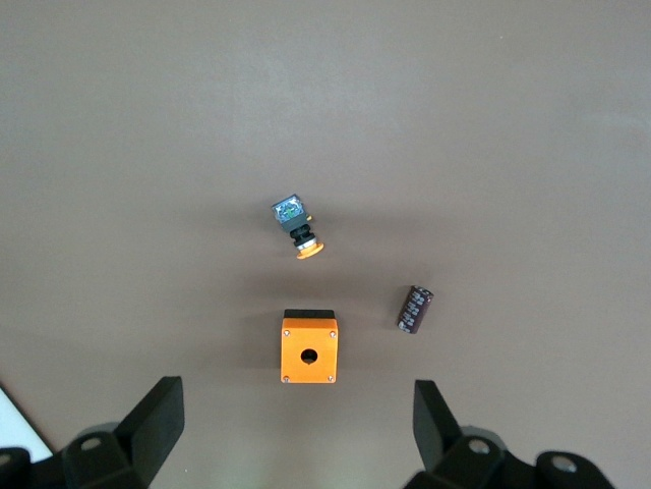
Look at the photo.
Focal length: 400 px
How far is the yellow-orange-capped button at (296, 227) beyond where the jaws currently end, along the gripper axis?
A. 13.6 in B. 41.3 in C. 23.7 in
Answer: A
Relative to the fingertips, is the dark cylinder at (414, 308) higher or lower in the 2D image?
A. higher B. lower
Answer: A
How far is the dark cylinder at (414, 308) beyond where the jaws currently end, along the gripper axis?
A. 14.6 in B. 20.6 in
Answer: A
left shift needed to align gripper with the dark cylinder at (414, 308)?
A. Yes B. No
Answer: B
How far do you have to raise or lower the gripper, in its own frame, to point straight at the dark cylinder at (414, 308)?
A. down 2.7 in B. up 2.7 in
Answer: A
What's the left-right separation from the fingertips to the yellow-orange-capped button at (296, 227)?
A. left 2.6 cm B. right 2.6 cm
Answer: A
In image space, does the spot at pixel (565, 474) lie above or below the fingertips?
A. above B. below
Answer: B
